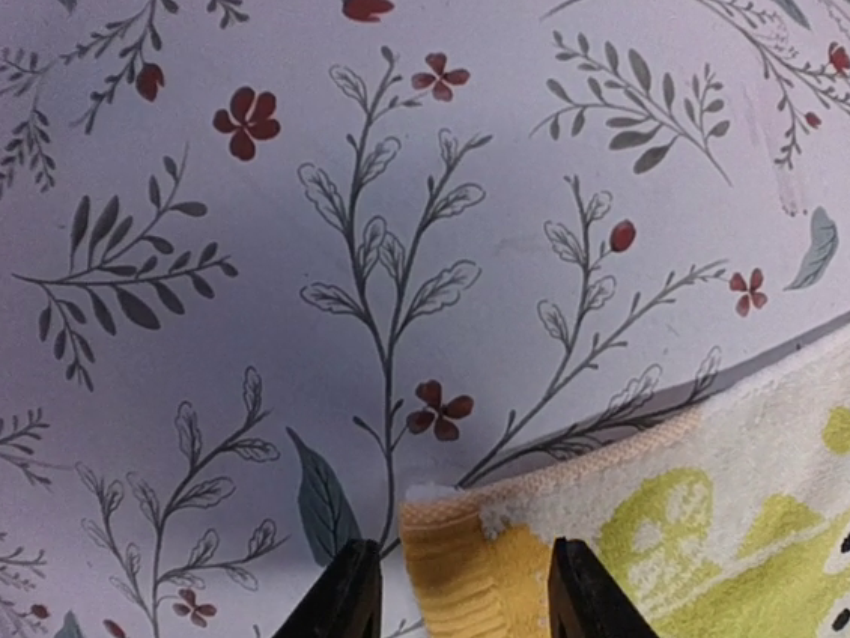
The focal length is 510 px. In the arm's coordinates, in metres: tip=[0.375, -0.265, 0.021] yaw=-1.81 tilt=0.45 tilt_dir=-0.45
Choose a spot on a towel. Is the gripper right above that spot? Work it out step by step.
Towel: pixel (772, 527)
Spot straight below the gripper: (459, 530)
Gap right in the picture ≈ 0.089 m
Gap up in the picture ≈ -0.012 m
Picture right, in the arm's axes = (cos(yaw), sin(yaw)) = (cos(-1.81), sin(-1.81)) = (-0.237, -0.972)
Picture up, in the arm's axes = (-sin(yaw), cos(yaw)) = (0.972, -0.237)
Move = gap right × picture right + gap up × picture up = 0.089 × (-0.237, -0.972) + (-0.012) × (0.972, -0.237) = (-0.033, -0.084) m
New position = tip + move = (0.375, -0.265) + (-0.033, -0.084) = (0.342, -0.349) m
Length of the move = √((-0.033)² + (-0.084)²) = 0.090 m
Lined up (within 0.02 m)? 0.090 ≥ 0.02, so no
